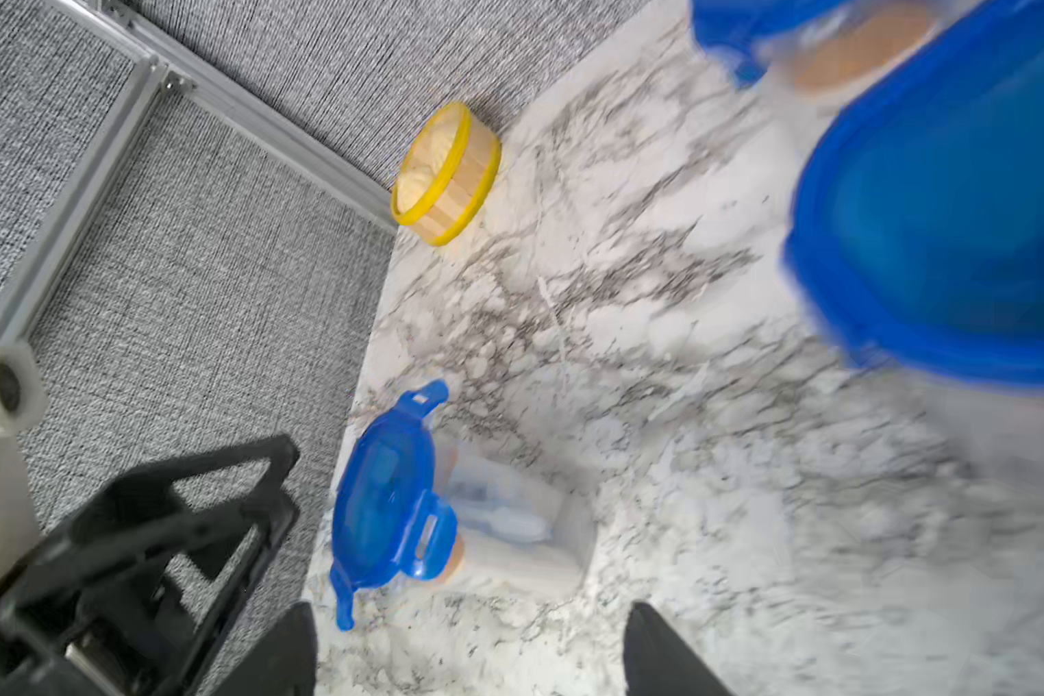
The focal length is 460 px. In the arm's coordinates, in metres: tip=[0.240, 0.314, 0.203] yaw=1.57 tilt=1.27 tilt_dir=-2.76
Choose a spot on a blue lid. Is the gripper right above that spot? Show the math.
Blue lid: at (394, 525)
Spot straight below the gripper: (823, 686)
Error right in the image ≈ -0.099 m
Error up in the image ≈ 0.055 m
Image right, in the arm's axes = (cos(yaw), sin(yaw)) = (cos(1.57), sin(1.57)) = (0.001, 1.000)
Image up, in the arm's axes = (-sin(yaw), cos(yaw)) = (-1.000, 0.001)
Move = error right × image right + error up × image up = -0.099 × (0.001, 1.000) + 0.055 × (-1.000, 0.001) = (-0.055, -0.099) m
Target = tip + move = (0.240, 0.314) + (-0.055, -0.099) = (0.185, 0.215) m
Length of the move = √((-0.055)² + (-0.099)²) = 0.113 m
Lined up (within 0.02 m)? 0.113 ≥ 0.02, so no
